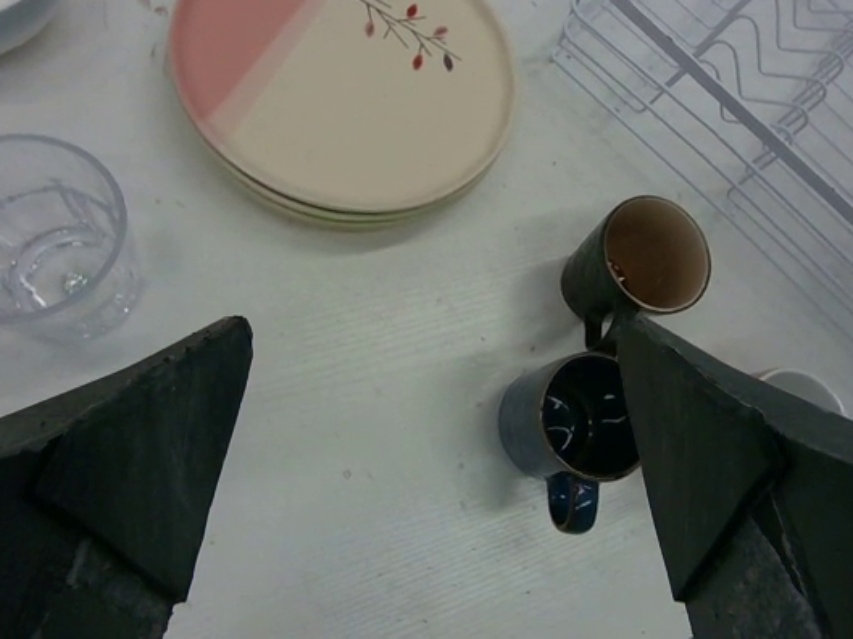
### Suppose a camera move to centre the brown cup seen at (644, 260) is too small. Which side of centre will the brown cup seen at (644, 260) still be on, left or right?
right

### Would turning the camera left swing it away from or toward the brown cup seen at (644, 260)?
away from

